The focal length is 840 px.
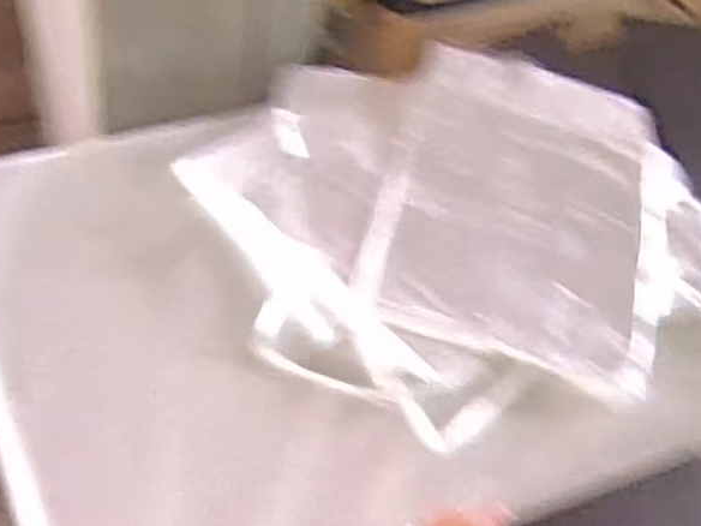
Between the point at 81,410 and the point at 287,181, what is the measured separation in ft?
0.909

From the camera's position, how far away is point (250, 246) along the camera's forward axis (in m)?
0.721

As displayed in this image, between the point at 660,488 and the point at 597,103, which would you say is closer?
the point at 660,488

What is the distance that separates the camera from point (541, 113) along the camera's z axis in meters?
0.881

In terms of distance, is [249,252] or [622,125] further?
[622,125]

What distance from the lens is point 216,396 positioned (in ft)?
2.130

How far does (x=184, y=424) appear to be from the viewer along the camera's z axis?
630 mm

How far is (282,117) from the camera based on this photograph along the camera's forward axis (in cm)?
83.5

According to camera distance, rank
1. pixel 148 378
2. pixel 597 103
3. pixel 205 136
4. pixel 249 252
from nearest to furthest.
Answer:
pixel 148 378, pixel 249 252, pixel 205 136, pixel 597 103

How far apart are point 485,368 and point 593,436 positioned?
0.327 ft

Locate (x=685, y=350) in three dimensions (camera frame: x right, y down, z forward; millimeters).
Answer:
(300, 78, 748)

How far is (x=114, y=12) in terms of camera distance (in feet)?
2.702

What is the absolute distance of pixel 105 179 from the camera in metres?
0.733

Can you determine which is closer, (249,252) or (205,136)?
(249,252)

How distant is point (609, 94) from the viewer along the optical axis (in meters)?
0.913

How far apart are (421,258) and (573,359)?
6.00 inches

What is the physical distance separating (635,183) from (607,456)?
292 millimetres

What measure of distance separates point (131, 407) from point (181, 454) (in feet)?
0.171

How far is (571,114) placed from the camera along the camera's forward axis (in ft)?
2.896

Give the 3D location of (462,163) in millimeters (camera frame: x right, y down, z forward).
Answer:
(106, -94, 794)

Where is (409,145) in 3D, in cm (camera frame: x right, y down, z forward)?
(5.7, -11.2, 80.2)

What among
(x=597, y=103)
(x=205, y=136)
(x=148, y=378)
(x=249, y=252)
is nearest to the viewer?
(x=148, y=378)
